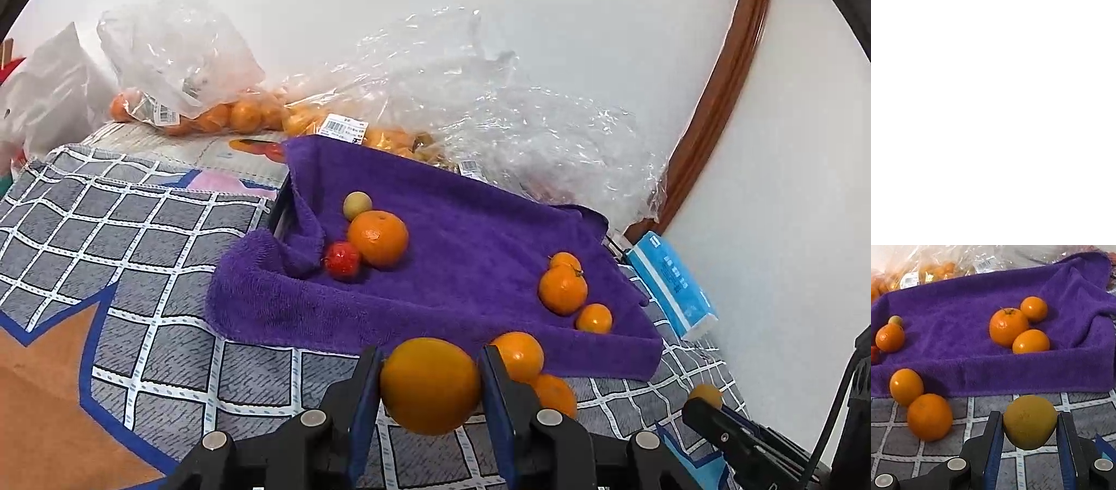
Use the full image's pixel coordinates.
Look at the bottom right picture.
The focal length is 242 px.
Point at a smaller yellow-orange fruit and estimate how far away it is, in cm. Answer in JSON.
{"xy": [1030, 424], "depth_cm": 10.6}
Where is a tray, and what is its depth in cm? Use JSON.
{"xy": [955, 322], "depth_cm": 31.4}
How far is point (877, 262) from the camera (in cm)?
46.8
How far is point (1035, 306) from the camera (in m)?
0.28
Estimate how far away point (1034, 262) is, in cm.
38.5
